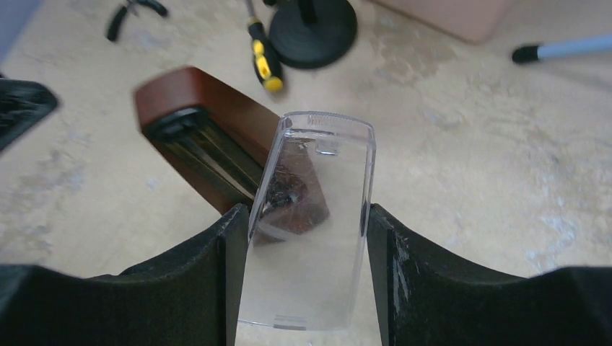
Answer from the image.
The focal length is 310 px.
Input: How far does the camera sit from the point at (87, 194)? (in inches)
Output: It's 15.1 inches away.
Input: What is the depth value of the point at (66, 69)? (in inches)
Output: I'd estimate 17.5 inches.
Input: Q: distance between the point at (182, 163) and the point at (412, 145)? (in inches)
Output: It's about 9.2 inches.
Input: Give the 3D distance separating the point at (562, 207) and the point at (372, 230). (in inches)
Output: Close to 10.3 inches.
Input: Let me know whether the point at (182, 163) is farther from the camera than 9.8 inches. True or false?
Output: False.
